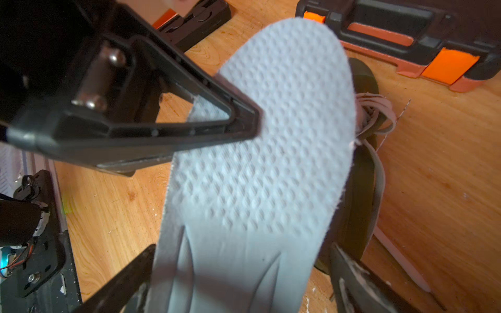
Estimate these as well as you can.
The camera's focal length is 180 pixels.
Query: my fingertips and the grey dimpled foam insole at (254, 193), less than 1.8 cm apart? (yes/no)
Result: no
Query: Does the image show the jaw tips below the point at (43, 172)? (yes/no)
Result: yes
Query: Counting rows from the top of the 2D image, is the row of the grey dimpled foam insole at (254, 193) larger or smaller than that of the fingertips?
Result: smaller
